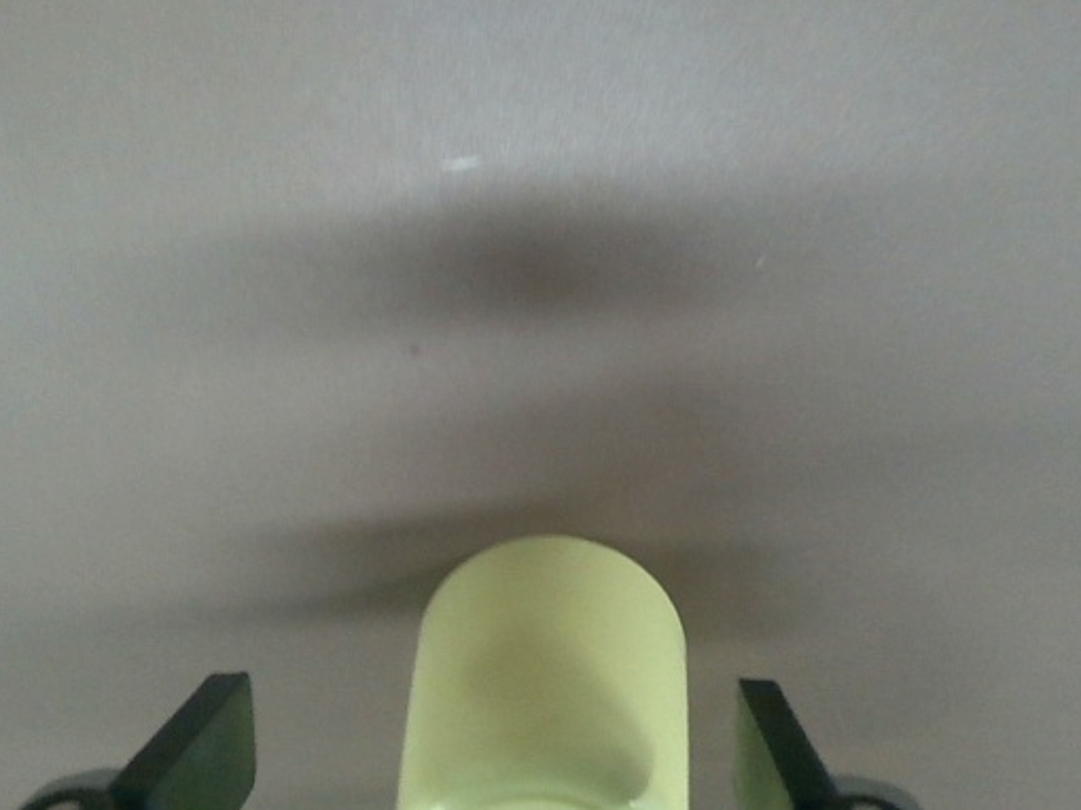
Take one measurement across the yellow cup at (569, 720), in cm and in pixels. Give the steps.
Actual size ≈ 6.0 cm
Endpoints: (408, 720), (685, 720)
Size in pixels = 685 - 408 = 277 px
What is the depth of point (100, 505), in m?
0.224
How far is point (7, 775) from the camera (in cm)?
24.3
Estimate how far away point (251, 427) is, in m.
0.218
